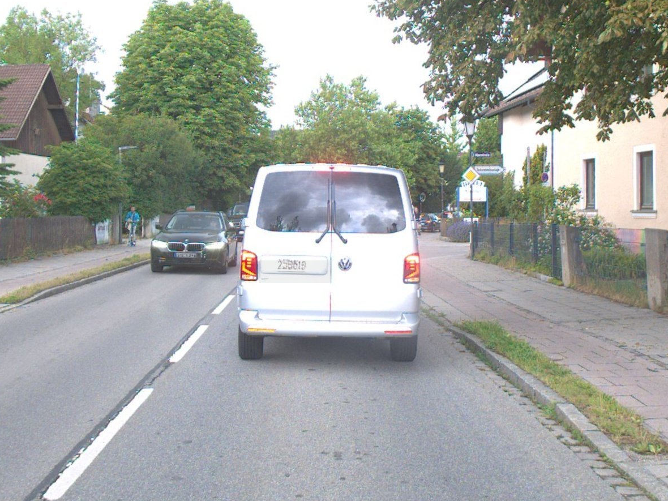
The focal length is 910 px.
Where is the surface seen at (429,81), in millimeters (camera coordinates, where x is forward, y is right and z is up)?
(14266, 1501, 2525)

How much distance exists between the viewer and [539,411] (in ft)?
23.5

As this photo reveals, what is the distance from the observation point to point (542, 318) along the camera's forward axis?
12.8 m

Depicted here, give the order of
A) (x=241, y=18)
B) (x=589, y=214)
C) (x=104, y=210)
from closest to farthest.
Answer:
1. (x=589, y=214)
2. (x=104, y=210)
3. (x=241, y=18)

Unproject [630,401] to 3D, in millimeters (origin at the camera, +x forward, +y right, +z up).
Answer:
(7047, 2261, -1089)

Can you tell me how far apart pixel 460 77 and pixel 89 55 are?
46.3 metres

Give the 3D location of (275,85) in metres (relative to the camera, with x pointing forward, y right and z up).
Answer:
(60.89, -3.88, 10.58)

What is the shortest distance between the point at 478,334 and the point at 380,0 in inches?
193

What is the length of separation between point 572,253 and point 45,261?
1408 centimetres

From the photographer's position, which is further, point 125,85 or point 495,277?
point 125,85

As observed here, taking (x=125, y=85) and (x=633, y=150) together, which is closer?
(x=633, y=150)

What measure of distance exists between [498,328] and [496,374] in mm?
1927

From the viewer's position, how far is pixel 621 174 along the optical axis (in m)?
23.7

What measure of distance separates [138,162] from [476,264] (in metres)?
22.9

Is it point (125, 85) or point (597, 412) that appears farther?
point (125, 85)

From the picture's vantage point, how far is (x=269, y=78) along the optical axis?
60.4 meters

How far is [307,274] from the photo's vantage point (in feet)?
28.7

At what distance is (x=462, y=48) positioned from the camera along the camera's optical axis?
1218 cm

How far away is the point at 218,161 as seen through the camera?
2216 inches

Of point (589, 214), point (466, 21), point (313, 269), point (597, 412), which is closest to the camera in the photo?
point (597, 412)

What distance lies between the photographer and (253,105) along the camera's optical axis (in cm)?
5957

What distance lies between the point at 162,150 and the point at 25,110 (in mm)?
9152

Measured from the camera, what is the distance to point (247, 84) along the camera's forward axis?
60.0 m
